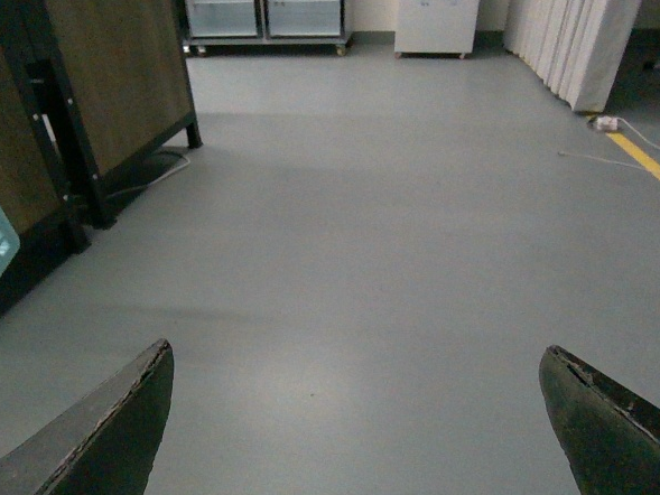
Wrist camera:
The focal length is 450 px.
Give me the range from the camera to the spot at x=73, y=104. It's roughly 106.3 cm from the lens.
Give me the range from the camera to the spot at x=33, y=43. It's roughly 95.6 cm from the lens.
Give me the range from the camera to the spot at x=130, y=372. It's roughly 8.2 cm from the lens.
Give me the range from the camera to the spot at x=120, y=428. It's roughly 7.4 cm from the lens.
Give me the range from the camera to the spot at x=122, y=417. It's roughly 7.4 cm from the lens.
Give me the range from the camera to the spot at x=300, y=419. It's roughly 70.3 cm from the lens.
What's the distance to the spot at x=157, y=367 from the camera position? About 8.7 cm from the camera.
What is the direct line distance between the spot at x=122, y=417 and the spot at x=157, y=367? The distance is about 1.3 cm.
